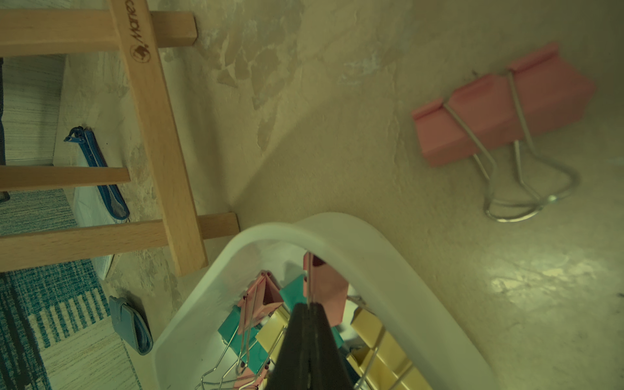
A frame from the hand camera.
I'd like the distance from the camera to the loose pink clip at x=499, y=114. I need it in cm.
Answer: 8.3 centimeters
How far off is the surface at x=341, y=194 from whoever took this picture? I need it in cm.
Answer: 14.2 centimeters
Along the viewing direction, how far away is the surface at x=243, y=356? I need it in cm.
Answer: 19.6 centimeters
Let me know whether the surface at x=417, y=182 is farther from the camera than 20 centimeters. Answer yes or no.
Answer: no
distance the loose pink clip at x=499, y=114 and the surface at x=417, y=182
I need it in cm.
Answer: 4.3 centimeters
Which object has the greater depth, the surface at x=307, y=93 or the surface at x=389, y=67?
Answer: the surface at x=307, y=93
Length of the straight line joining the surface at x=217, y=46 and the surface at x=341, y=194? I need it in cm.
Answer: 14.8 centimeters
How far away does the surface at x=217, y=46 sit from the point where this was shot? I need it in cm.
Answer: 17.4 centimeters
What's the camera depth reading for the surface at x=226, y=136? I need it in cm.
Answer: 18.7 centimeters
